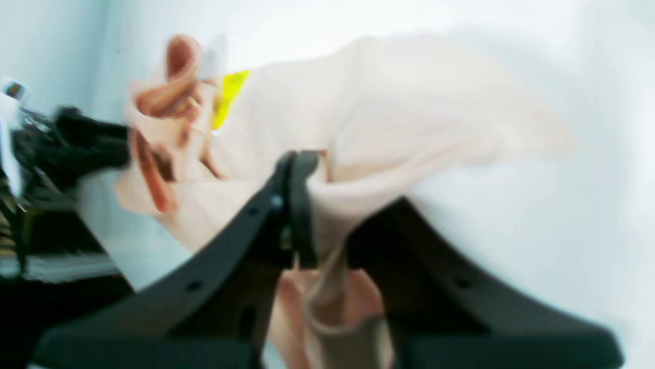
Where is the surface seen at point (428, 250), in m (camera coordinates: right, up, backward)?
(0.024, -0.016, -0.068)

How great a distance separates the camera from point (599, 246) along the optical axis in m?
0.10

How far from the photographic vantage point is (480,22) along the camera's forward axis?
0.446ft

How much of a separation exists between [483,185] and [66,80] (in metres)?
0.91

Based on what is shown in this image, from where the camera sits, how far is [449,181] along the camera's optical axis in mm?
129

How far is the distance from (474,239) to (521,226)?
0.063ft

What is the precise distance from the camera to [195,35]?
356 mm

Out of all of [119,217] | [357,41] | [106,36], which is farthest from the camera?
[106,36]

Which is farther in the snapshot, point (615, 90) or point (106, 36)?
point (106, 36)

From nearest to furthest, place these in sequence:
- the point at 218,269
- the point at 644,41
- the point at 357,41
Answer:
the point at 218,269 → the point at 644,41 → the point at 357,41

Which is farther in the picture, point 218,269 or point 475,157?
point 475,157

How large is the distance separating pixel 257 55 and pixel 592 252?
0.27 metres

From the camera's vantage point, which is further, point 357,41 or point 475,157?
point 357,41

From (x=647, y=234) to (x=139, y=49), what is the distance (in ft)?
2.22

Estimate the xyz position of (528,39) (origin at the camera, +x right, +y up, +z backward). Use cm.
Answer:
(8.8, 6.4, -12.2)

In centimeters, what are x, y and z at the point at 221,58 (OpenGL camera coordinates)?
(-11.6, 13.7, -30.4)

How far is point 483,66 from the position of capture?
0.13 m

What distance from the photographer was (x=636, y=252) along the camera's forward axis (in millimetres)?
94

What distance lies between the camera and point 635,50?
0.325ft

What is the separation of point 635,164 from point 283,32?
23.7 centimetres

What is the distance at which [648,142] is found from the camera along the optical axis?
0.10m

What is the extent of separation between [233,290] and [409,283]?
0.141ft

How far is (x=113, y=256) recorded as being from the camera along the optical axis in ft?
1.59
